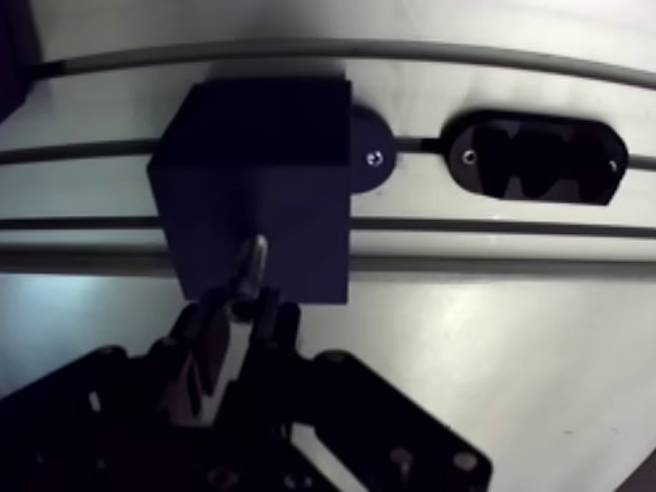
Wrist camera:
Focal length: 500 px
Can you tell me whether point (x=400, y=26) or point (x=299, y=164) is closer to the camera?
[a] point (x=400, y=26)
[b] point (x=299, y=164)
b
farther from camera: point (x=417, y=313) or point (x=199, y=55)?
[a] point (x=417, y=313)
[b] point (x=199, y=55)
a
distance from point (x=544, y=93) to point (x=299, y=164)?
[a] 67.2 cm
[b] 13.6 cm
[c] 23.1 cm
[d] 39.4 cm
b
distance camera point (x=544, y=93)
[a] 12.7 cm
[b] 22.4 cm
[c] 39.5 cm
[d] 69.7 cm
b
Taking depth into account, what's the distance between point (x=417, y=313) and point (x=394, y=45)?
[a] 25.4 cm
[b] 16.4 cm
b
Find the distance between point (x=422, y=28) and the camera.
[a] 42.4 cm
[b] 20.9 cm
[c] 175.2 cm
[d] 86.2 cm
b
